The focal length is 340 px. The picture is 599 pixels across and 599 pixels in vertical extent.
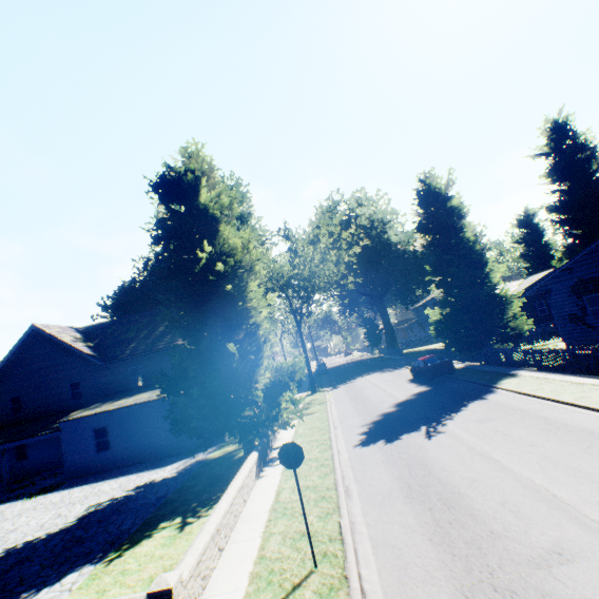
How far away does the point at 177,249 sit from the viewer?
1716cm

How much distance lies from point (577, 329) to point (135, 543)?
82.0 ft

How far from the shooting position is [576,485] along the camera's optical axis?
7380 millimetres

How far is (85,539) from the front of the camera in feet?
34.7

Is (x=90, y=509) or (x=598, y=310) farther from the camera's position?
(x=598, y=310)

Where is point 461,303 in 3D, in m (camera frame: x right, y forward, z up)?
(12.19, 25.71, -0.28)

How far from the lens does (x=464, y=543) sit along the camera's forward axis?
20.8ft

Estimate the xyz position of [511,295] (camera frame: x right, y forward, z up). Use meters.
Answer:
(15.16, 24.39, 0.26)

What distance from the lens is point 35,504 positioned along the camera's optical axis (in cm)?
1611

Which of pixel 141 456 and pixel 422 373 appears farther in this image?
pixel 422 373

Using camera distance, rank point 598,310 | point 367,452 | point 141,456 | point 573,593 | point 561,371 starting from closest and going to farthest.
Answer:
1. point 573,593
2. point 367,452
3. point 561,371
4. point 141,456
5. point 598,310

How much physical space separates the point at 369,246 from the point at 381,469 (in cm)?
4596

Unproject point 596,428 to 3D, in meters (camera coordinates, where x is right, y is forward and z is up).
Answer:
(8.70, 10.06, -3.79)

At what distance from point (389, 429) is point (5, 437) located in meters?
25.0

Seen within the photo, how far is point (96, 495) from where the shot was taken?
15.3m

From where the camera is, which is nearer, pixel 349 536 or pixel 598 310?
pixel 349 536

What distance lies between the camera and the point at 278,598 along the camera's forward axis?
19.2ft

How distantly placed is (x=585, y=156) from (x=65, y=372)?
5915cm

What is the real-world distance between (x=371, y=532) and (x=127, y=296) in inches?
1677

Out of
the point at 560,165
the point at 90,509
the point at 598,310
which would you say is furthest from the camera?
the point at 560,165

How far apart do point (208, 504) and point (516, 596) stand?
905 centimetres

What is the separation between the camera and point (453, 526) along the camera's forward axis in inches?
273

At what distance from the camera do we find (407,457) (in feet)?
36.8
